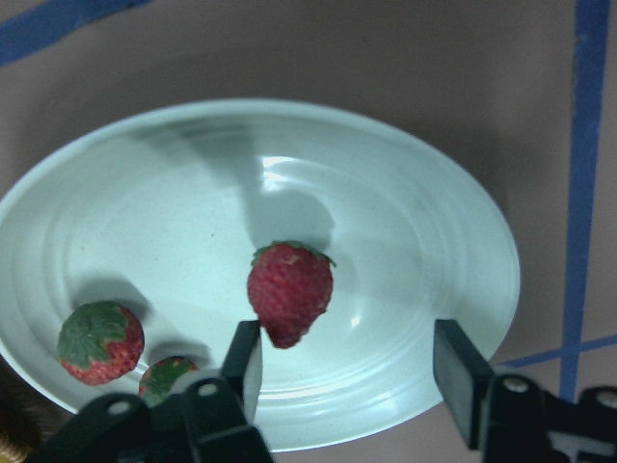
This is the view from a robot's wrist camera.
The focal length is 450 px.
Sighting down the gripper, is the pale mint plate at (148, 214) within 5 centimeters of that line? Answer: No
